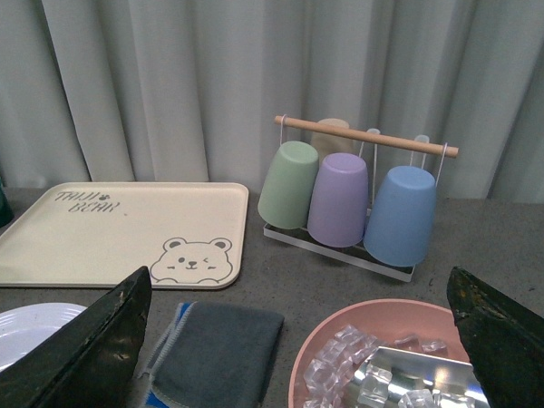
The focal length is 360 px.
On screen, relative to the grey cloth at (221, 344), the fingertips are higher.
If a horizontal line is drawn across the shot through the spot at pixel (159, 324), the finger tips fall above it.
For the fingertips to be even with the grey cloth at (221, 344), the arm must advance 17.6 cm.
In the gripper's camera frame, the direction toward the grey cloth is down.
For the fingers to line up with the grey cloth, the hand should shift 5.2 cm left.
